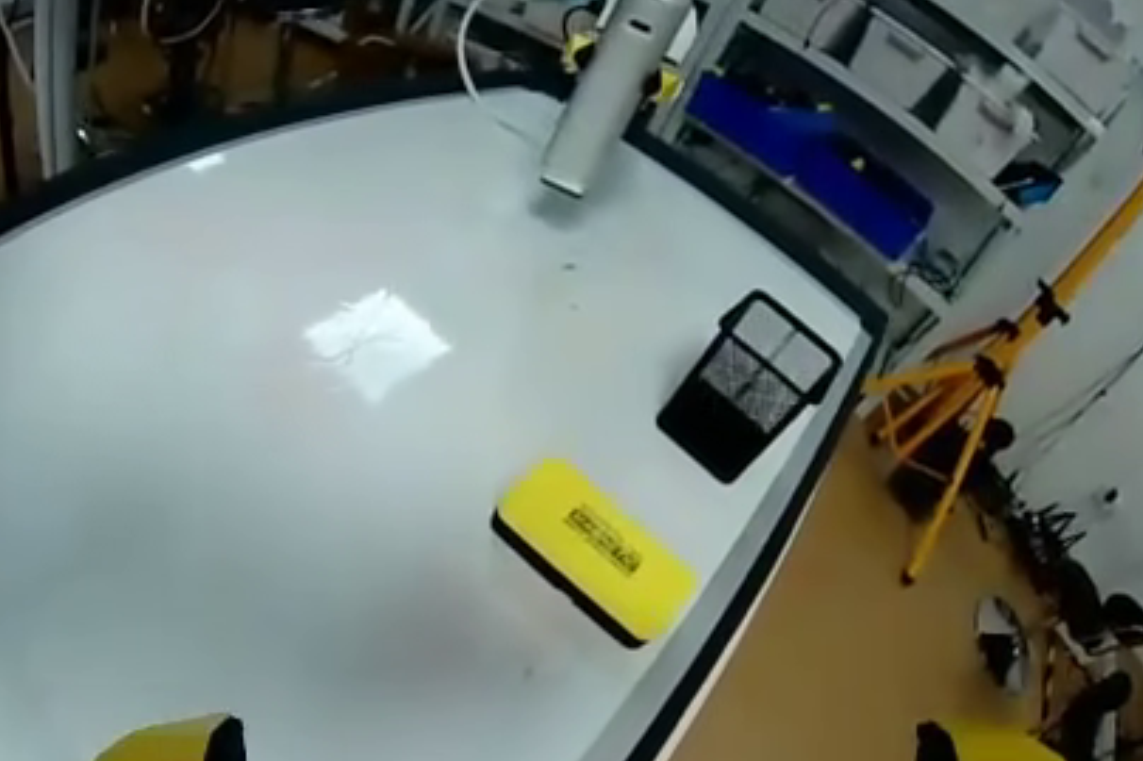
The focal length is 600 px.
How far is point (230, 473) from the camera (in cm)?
27.9
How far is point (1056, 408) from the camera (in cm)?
188.8
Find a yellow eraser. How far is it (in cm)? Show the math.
Position in the image: (570, 530)
Endpoints: (517, 485), (671, 619)
Span in the image = sqrt((671 - 517)^2 + (619 - 485)^2) = 204 px
Real span ≈ 10.6 cm
Distance = focal length * real span / span in the image = 600 * 10.6 / 204 = 31.2 cm
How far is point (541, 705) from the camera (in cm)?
27.6
